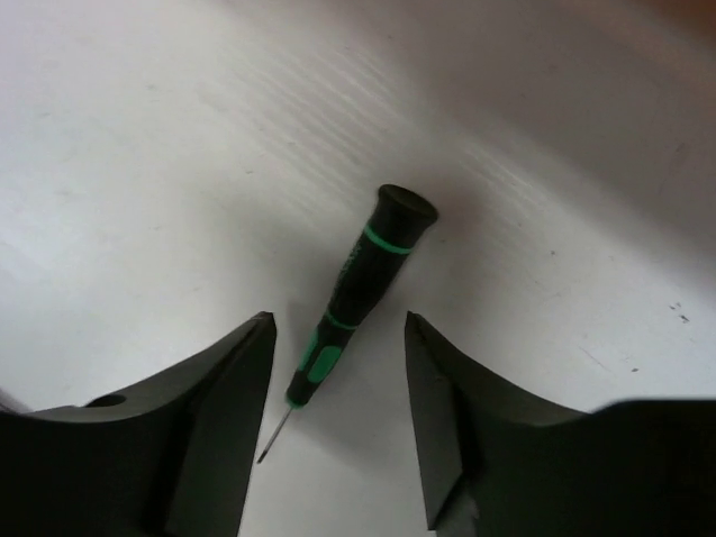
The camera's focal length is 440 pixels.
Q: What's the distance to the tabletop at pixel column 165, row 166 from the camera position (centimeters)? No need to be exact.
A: 15
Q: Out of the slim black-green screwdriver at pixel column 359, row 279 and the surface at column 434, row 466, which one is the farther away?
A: slim black-green screwdriver at pixel column 359, row 279
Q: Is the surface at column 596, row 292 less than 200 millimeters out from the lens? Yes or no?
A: yes
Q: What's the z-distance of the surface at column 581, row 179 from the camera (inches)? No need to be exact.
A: 5
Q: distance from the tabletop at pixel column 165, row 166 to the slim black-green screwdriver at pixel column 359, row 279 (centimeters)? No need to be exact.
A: 8
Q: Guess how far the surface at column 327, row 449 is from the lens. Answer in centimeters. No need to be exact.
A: 19
